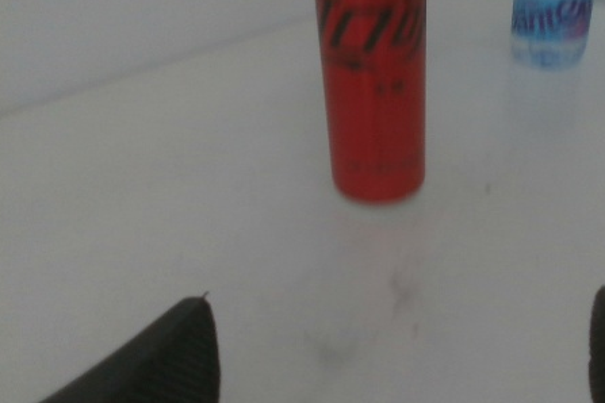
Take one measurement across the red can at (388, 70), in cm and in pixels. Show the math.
Real span: about 5.0 cm
Edges: (324, 70), (424, 70)
Span in the image = 424 - 324 = 100 px
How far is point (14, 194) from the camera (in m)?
0.398
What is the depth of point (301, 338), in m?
0.282
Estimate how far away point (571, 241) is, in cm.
33.2
